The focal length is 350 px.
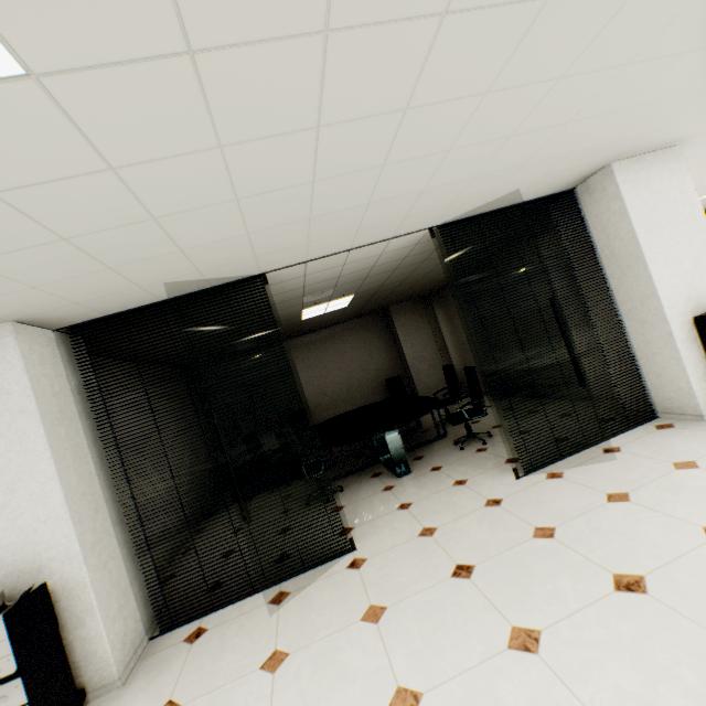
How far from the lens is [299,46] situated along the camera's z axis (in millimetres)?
1352

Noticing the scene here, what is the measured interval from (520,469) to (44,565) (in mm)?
4589

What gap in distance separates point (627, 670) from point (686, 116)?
4.47 metres

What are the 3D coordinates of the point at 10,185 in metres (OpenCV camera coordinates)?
(-1.50, -0.73, 1.54)

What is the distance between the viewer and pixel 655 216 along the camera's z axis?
3.96m

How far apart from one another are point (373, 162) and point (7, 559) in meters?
3.98

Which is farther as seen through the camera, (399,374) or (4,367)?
(399,374)

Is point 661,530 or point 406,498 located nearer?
point 661,530

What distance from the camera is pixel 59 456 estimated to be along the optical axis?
9.46ft

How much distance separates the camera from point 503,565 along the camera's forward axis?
104 inches

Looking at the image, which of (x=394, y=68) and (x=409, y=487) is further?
(x=409, y=487)

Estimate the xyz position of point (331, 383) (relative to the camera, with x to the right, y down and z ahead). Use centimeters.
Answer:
(-59, 83, 960)

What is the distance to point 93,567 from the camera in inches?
112

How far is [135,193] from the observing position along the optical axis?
185 cm

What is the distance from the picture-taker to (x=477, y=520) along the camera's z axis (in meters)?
3.39

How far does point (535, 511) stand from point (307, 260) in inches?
129

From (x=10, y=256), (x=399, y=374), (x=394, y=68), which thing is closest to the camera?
(x=394, y=68)

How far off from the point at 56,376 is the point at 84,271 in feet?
4.32

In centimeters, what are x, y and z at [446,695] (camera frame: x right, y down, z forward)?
(49, 179, 184)

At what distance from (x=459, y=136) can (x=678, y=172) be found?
3549 mm

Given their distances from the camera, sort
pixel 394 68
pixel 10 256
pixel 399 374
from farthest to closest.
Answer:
pixel 399 374, pixel 10 256, pixel 394 68

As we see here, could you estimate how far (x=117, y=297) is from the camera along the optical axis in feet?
10.1

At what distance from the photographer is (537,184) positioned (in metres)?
3.83
